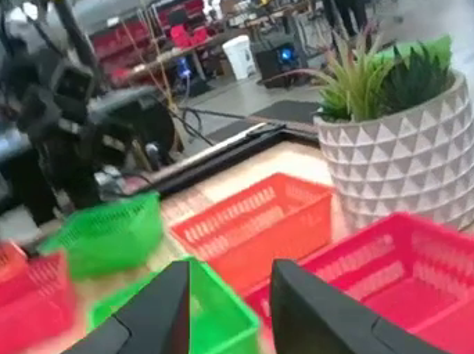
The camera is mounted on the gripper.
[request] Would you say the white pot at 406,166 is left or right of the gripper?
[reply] Right for the white pot at 406,166.
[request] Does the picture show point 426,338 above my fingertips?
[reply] No.
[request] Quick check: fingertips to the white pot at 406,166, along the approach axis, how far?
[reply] I'd say 276 mm.
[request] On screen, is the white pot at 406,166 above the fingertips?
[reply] Yes.
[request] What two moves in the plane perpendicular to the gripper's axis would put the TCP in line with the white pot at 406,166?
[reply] Move 180 mm to the right and 50 mm down.
